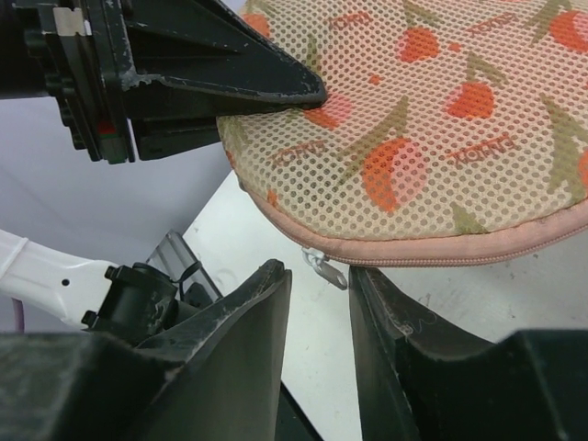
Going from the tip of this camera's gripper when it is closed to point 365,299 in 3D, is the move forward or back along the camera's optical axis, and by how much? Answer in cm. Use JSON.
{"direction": "back", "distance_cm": 4.4}

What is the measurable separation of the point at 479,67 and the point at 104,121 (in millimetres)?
141

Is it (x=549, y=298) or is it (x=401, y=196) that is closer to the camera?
(x=401, y=196)

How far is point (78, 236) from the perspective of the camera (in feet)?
2.239

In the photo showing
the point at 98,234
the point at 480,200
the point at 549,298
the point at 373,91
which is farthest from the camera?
the point at 98,234

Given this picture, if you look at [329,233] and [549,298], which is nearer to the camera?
[329,233]

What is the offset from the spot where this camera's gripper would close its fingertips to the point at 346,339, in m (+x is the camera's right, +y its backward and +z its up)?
(0.041, -0.222, -0.093)

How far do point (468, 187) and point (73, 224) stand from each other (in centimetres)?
68.8

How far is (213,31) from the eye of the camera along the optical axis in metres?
0.157

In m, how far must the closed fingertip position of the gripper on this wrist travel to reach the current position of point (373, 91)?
0.074

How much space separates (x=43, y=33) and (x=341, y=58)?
0.108 meters

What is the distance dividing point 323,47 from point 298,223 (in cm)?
8.9

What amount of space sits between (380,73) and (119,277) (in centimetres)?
35.1

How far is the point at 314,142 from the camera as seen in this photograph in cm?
14.6

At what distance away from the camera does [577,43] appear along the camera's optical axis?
13.6cm

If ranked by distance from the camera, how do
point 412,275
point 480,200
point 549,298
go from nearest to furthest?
point 480,200
point 549,298
point 412,275

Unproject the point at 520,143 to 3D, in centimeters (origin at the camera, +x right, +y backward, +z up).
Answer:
(7.3, -12.2, 2.5)

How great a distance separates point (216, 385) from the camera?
2.21 inches

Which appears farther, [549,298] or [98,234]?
[98,234]

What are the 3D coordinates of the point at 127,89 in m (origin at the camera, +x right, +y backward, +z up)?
(-0.053, -0.133, 0.042)

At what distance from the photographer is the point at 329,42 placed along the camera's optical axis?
174 mm

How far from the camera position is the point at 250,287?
115 millimetres

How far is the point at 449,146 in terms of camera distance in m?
0.128

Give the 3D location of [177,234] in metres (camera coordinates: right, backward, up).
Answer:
(-0.204, -0.727, -0.025)

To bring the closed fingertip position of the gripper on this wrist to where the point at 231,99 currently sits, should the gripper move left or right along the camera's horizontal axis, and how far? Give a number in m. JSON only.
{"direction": "left", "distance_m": 0.032}

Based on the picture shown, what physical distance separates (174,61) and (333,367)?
0.300 metres

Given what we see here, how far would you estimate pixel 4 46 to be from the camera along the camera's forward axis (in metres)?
0.136
